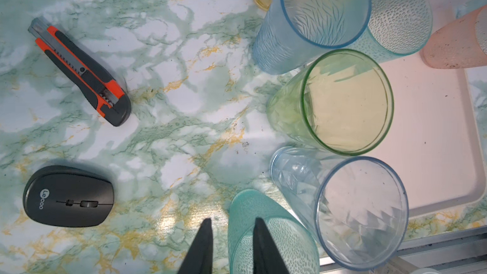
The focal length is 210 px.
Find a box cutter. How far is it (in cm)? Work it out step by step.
Location: (98, 86)
Endpoints: (36, 18), (126, 118)
Size in pixels = sqrt((126 - 36)**2 + (118 - 18)**2) = 135 px
Physical size ~ 16.7 cm
Depth = focal length * physical size / size in pixels = 210 * 16.7 / 135 = 26.0 cm
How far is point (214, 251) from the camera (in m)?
0.286
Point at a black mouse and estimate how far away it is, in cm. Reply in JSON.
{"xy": [67, 194], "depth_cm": 24.3}
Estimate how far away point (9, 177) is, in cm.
26.1
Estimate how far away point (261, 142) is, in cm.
30.7
